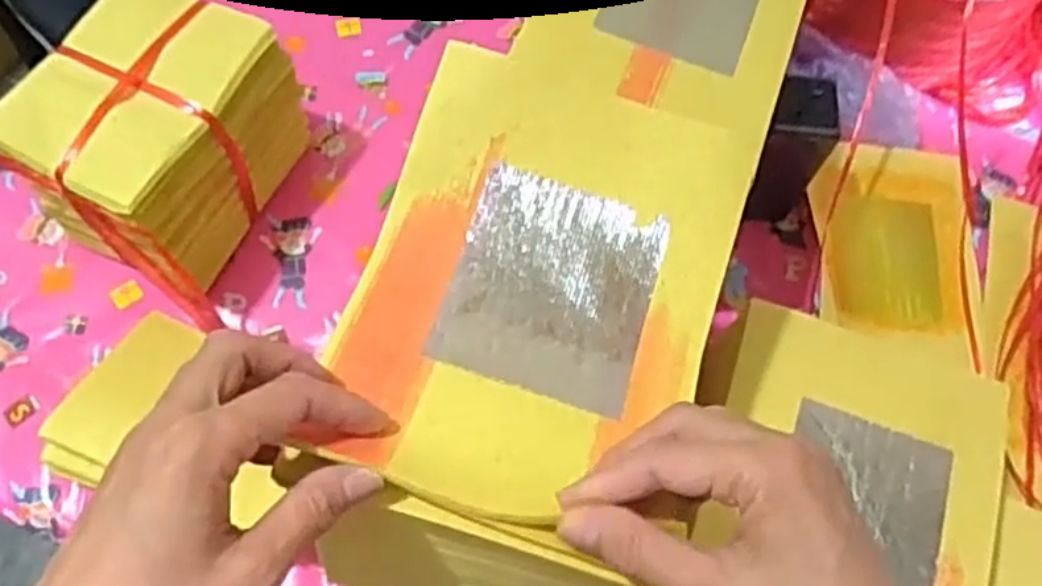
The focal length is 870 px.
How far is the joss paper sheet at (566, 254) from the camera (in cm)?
39.8
